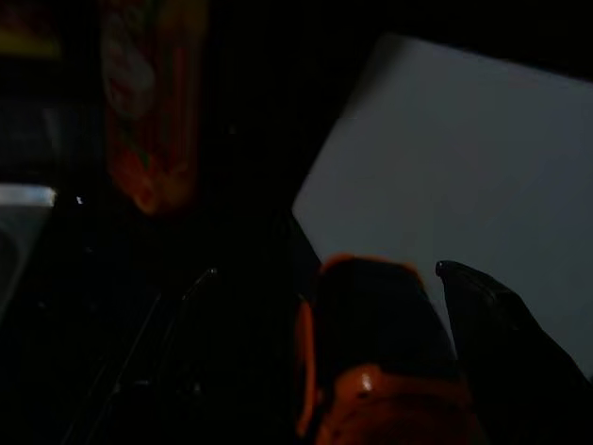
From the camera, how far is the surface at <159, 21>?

282 mm.

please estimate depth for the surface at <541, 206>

191 mm.

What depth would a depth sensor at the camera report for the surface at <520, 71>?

223 mm.

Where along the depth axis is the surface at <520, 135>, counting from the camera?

211 mm.

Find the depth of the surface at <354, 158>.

347 mm.

